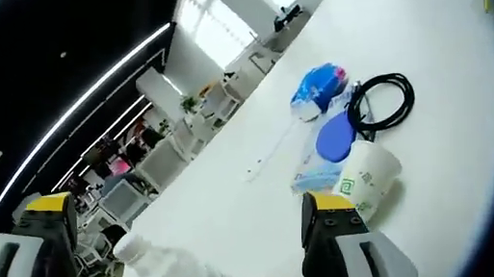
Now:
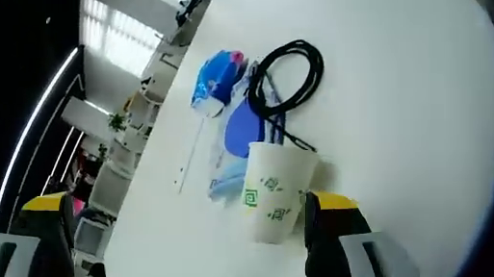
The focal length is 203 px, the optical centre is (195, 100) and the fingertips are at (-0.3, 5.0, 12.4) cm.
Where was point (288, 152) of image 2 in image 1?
[385, 155]
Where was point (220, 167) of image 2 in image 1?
[307, 164]
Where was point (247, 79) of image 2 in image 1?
[349, 94]
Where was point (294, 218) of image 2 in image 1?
[370, 214]
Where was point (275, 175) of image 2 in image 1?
[372, 171]
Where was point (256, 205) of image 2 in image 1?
[350, 193]
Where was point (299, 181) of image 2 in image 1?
[384, 184]
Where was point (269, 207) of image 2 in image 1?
[359, 198]
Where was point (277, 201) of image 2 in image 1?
[367, 194]
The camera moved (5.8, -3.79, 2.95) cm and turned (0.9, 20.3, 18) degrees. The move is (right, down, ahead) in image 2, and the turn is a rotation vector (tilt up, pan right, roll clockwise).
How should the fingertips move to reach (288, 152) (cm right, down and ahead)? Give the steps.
Same point in image 1: (385, 155)
Lens distortion: too large to triangulate
Depth by eye ≈ 14.5 cm
Right of the camera ≈ 7.4 cm
Down from the camera ≈ 4.1 cm
Offset = (right, down, depth) − fingertips = (7.4, 4.1, 14.5) − (-0.3, 5.0, 12.4) = (7.7, -0.9, 2.1) cm
Between the fingers? no
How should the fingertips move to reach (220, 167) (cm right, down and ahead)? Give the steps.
Same point in image 1: (307, 164)
Lens distortion: noticeable, but triangulation still works here
Without the rotation = (307, 164) rotated by (-0.9, -20.3, -18) degrees = (239, 136)
Shift in y = 136 − 167 = -31 px
Pixels from centre = 136 − 100 = 36 px
Depth = (focal length × move down − pixels from centre × move ahead) / shift = (203 × (-3.79) − 36 × 2.95) / (-31) = (-769.37 − 106.2) / (-31) = -875.57 / (-31) = 28.2 cm
Right of the camera ≈ 3.6 cm
Down from the camera ≈ 9.7 cm
Offset = (right, down, depth) − fingertips = (3.6, 9.7, 28.2) − (-0.3, 5.0, 12.4) = (3.9, 4.7, 15.8) cm
Between the fingers? no
